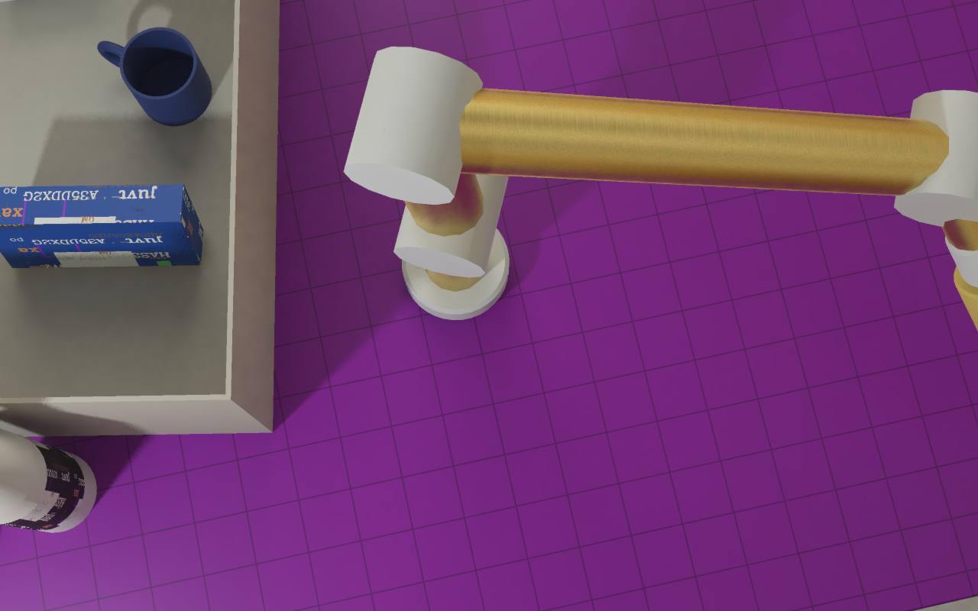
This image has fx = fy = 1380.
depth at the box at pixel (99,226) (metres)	1.25
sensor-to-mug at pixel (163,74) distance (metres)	1.37
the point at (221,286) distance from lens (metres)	1.33
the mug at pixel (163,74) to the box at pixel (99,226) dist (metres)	0.20
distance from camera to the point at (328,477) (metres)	1.30
